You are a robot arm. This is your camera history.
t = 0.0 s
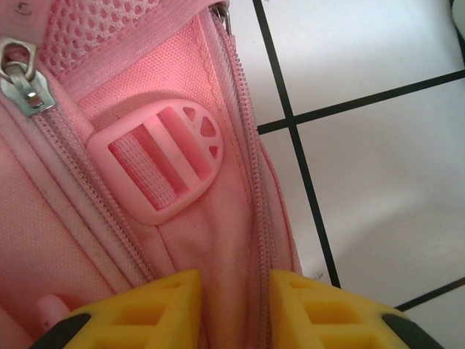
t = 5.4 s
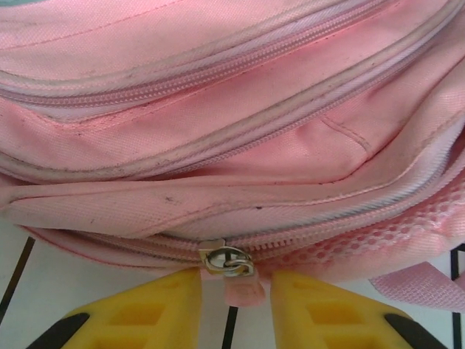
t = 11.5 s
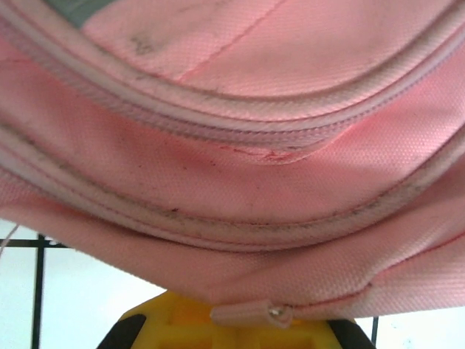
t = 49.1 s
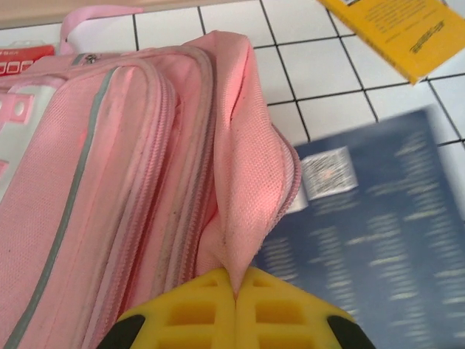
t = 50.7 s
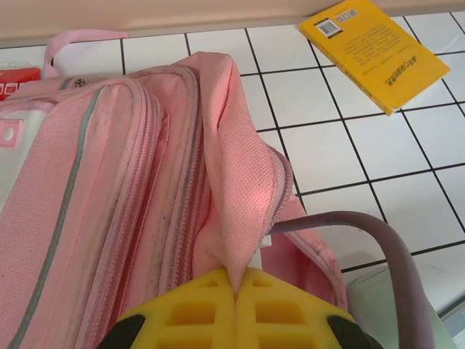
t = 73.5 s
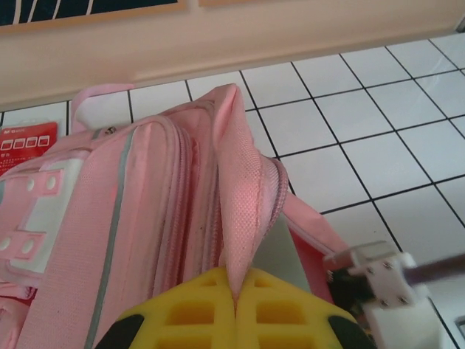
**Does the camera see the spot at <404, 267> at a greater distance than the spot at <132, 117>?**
no

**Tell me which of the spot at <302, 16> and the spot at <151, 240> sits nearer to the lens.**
The spot at <151, 240>, I think.

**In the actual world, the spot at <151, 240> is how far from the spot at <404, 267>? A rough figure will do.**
Approximately 132 mm.

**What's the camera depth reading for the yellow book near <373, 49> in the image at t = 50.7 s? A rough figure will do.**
I'd estimate 469 mm.

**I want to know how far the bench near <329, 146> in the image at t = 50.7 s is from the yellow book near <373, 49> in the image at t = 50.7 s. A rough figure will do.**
approx 197 mm

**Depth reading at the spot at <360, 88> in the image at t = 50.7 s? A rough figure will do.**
About 449 mm from the camera.

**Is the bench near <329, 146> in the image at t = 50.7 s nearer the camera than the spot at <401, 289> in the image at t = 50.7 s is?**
no

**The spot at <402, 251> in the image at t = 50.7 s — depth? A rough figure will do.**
Maybe 77 mm.

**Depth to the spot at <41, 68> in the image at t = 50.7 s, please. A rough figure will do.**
416 mm, roughly.

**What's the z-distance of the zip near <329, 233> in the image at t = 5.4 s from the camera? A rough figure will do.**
Looks like 87 mm.

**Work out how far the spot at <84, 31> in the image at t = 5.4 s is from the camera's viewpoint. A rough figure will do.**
Estimated at 105 mm.

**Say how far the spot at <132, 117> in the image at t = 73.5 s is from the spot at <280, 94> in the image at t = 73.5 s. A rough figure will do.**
248 mm

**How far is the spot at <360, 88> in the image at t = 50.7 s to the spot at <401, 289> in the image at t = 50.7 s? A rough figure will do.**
Close to 442 mm.

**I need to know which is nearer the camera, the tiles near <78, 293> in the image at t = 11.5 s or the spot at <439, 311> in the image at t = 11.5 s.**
Going with the tiles near <78, 293> in the image at t = 11.5 s.

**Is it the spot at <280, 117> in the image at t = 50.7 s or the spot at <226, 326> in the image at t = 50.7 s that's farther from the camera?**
Probably the spot at <280, 117> in the image at t = 50.7 s.

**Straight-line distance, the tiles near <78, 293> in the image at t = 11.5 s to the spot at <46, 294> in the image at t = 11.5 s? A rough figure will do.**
roughly 16 mm

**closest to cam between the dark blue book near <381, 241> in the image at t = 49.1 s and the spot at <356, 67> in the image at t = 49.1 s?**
The nearer one is the dark blue book near <381, 241> in the image at t = 49.1 s.

